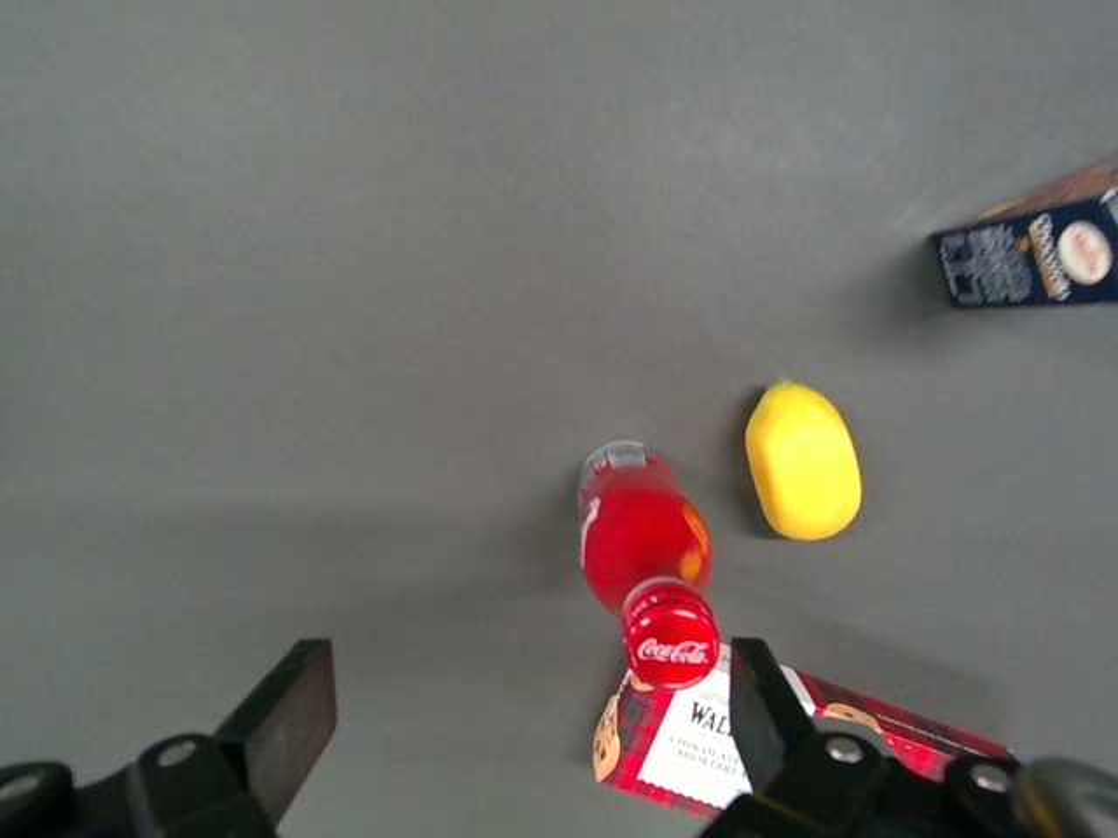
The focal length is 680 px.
Tell me how long the yellow lemon is, end to end.
A. 8.0 cm
B. 4.1 cm
C. 2.1 cm
-> A.
The yellow lemon width?
A. 10.5 cm
B. 44.1 cm
C. 21.5 cm
D. 5.1 cm
-> D.
What's the as-the-crow-flies distance from the red cookie box at pixel column 696, row 742 to the yellow lemon at pixel column 802, row 461?
A. 16.1 cm
B. 34.3 cm
-> A.
